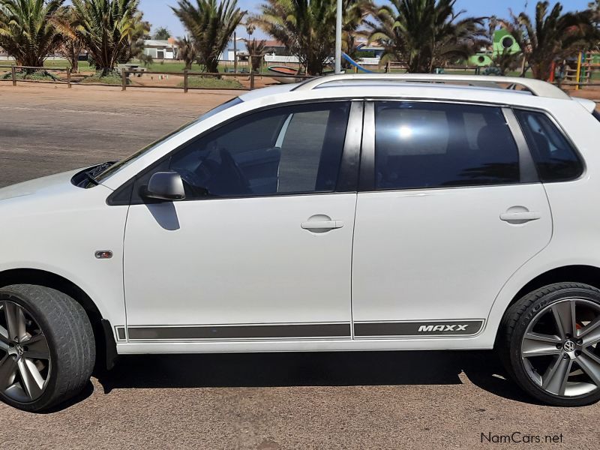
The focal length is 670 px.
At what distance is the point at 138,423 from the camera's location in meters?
3.52

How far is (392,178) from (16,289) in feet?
6.76

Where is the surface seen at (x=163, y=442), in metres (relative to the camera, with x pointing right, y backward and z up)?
(-0.68, -3.35, -1.08)

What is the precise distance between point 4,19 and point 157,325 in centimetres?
4033

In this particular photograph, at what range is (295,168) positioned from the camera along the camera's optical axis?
3746mm

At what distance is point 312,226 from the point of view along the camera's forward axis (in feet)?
11.3

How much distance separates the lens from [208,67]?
39938mm

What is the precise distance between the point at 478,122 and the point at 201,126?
151 cm

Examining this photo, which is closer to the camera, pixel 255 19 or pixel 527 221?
pixel 527 221

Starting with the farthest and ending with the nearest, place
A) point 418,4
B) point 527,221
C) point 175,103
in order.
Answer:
point 418,4 > point 175,103 > point 527,221

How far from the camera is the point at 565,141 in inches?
144

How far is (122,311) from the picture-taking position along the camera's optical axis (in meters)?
3.54

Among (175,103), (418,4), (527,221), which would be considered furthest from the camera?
(418,4)

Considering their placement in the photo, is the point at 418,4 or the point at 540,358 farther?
the point at 418,4

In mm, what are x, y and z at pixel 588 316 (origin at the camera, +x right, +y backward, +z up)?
(1563, -3652, -498)

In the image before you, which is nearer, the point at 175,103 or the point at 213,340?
the point at 213,340

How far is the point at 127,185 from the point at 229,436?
1.40m

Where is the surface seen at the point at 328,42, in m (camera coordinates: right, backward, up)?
(1.51, -35.34, 9.58)

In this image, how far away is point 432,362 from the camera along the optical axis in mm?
4316

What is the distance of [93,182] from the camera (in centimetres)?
377

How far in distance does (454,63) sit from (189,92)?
680 inches

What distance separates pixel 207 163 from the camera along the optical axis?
367 cm

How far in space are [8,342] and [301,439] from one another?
64.6 inches
